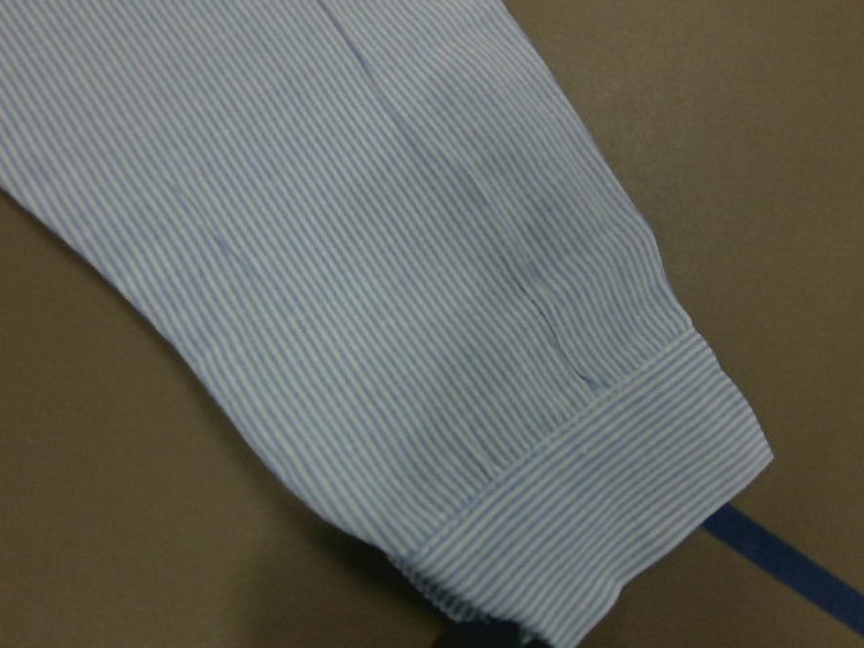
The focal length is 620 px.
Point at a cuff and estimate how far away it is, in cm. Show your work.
Location: (542, 552)
Endpoints: (464, 619), (740, 396)
Span in the image = sqrt((740 - 464)^2 + (619 - 396)^2) = 355 px
True span ≈ 9.8 cm
Depth = focal length * true span / span in the image = 620 * 9.8 / 355 = 17.1 cm
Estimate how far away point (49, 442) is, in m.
0.152
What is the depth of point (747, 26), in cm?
21.6
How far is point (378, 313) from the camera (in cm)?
16.9
